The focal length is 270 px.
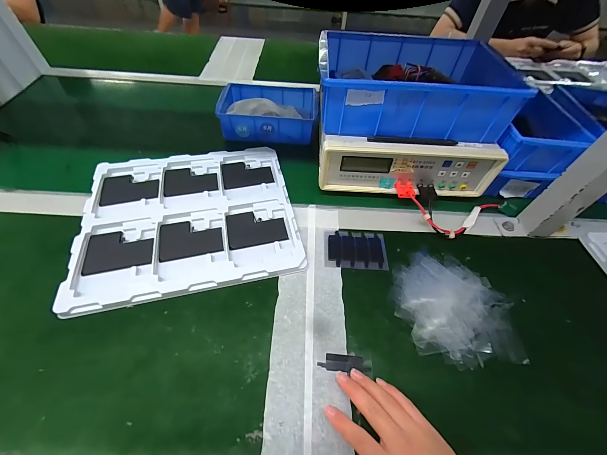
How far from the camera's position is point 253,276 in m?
0.372

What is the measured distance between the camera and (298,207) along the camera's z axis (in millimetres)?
466

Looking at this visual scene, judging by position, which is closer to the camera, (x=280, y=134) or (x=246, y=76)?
(x=280, y=134)

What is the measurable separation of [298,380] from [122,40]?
111.9cm

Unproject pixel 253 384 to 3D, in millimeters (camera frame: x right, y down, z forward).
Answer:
(-56, 174, 300)

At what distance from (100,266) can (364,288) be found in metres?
0.368

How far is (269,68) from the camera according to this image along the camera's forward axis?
0.764m

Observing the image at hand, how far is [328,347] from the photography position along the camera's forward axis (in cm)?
32.8

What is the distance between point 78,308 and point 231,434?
0.790ft

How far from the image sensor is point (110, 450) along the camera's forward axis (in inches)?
10.24

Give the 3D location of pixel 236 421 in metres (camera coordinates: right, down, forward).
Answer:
(-0.070, 0.201, 0.280)

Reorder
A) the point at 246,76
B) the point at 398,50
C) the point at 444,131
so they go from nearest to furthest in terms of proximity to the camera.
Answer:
the point at 444,131
the point at 398,50
the point at 246,76

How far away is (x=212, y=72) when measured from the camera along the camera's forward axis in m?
0.747

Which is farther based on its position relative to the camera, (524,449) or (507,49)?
(507,49)

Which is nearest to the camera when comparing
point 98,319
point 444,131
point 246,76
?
point 98,319

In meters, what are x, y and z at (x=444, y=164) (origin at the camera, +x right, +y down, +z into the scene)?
(0.224, -0.101, 0.430)

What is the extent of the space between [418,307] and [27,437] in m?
0.443

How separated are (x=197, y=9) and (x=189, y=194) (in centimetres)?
224.6

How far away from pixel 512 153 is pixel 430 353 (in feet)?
1.057

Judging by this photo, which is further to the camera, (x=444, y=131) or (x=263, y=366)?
(x=444, y=131)

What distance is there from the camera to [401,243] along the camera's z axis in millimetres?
425

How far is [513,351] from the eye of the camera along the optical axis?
1.081 feet

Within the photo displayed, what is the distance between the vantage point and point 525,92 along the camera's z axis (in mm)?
362
